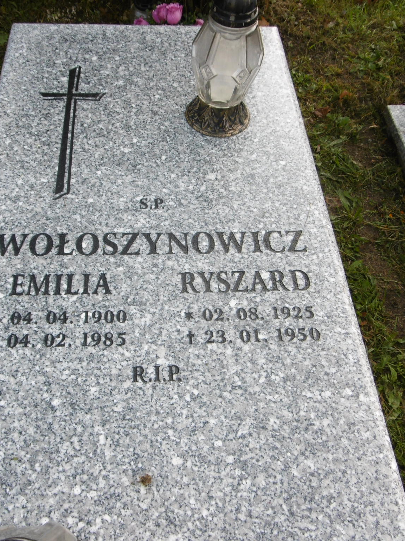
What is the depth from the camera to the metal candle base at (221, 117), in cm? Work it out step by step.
Edge pixels: (185, 114), (249, 121)
Real size parallel to the image plane ≈ 16.2 cm
Size in pixels = √((249 - 185)² + (121 - 114)²) = 64 px
Focal length ≈ 500 px
Distance from the camera = focal length · real size / size in pixels = 500 · 16.2 / 64 = 126.6 cm
